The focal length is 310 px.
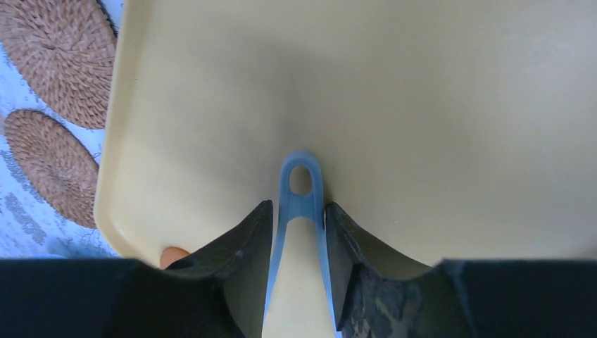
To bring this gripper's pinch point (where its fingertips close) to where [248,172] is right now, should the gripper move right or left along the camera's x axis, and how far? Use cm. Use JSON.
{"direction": "left", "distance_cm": 2.7}

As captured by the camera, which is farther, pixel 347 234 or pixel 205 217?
pixel 205 217

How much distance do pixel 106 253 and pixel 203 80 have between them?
23.2 cm

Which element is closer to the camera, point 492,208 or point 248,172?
point 492,208

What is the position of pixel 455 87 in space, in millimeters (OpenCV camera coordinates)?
(53, -29, 104)

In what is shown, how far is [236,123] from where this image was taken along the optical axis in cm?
14.8

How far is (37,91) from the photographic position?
7.82 inches

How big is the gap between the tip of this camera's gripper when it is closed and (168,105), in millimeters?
88

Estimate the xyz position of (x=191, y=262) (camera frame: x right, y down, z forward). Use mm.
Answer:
(-28, 23, 77)

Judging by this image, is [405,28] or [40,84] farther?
[40,84]

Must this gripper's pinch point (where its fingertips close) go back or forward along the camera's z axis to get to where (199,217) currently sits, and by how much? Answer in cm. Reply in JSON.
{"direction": "forward", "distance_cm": 4.6}

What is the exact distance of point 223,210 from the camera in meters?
0.18

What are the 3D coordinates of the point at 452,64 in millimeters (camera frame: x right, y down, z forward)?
(50, -36, 101)

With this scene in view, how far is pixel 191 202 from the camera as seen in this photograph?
0.629 feet

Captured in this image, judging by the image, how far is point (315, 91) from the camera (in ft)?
0.41

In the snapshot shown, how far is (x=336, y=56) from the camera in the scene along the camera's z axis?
0.375ft

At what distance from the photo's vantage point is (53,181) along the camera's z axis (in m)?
0.25

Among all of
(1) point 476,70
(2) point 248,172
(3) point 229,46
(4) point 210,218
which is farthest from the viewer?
(4) point 210,218

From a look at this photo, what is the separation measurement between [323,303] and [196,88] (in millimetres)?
144

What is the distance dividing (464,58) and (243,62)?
0.280 feet

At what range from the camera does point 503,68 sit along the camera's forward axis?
0.315 feet

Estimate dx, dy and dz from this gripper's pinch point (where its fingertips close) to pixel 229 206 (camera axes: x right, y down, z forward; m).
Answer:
(-0.041, 0.002, 0.030)

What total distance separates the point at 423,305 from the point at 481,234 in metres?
0.11

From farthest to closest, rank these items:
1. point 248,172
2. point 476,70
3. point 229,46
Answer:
1. point 248,172
2. point 229,46
3. point 476,70

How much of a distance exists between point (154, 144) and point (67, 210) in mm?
156

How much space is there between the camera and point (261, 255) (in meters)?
0.09
